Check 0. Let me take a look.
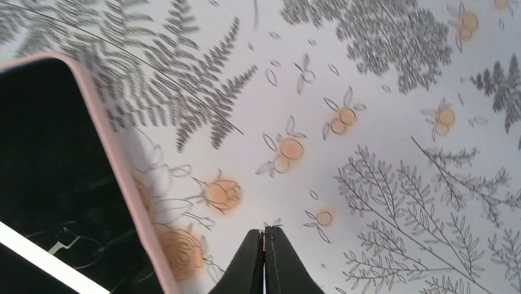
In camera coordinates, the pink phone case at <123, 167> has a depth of 12.8 cm.
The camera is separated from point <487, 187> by 15.7 cm.
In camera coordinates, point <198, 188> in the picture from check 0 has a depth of 14.1 cm.
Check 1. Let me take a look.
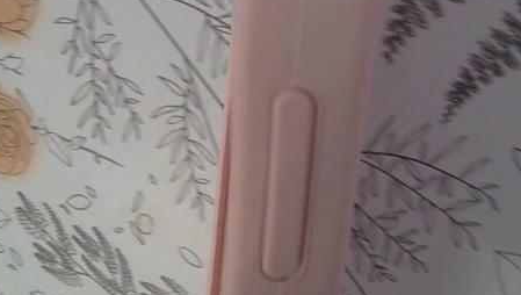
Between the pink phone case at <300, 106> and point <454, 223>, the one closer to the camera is the pink phone case at <300, 106>.
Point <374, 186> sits 11.5 cm from the camera.
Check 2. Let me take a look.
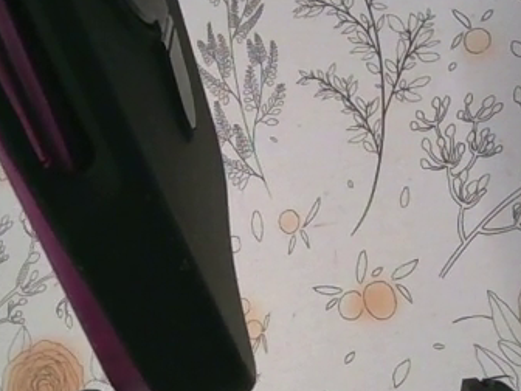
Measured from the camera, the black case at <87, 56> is 6.3 cm away.
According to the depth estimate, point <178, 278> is 7.5 cm from the camera.
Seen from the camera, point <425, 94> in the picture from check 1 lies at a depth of 10.7 cm.
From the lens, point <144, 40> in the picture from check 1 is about 13.2 cm away.
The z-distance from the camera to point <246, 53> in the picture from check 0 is 14.4 cm.
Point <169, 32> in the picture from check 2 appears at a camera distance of 10.3 cm.
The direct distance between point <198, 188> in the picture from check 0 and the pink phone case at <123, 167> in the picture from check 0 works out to 3.8 cm.
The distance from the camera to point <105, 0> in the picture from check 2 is 7.3 cm.
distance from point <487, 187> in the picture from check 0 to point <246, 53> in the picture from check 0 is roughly 16.3 cm
